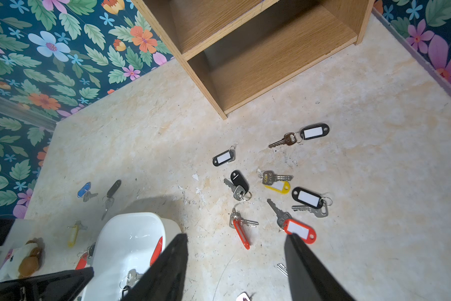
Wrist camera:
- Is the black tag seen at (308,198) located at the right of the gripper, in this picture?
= Yes.
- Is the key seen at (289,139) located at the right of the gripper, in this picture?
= Yes.
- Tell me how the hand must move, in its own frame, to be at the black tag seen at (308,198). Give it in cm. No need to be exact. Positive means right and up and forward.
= (12, -10, 15)
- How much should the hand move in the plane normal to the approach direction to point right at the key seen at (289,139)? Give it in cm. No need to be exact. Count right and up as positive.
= (11, -4)
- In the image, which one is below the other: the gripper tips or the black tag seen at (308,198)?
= The gripper tips.
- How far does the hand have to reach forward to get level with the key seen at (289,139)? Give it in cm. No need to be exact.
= 23
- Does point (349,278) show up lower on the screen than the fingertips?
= Yes.
